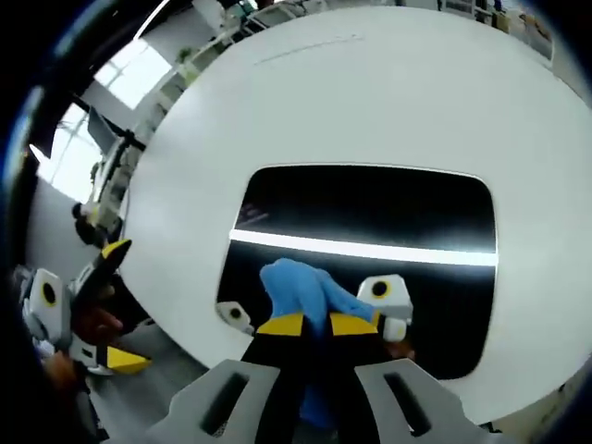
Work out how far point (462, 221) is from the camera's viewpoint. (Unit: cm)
11.1

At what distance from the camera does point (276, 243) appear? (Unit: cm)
16.2

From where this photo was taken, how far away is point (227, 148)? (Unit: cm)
24.5

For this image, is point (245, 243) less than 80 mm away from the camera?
No

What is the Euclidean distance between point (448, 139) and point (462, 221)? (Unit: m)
0.086

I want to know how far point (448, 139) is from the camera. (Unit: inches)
5.4

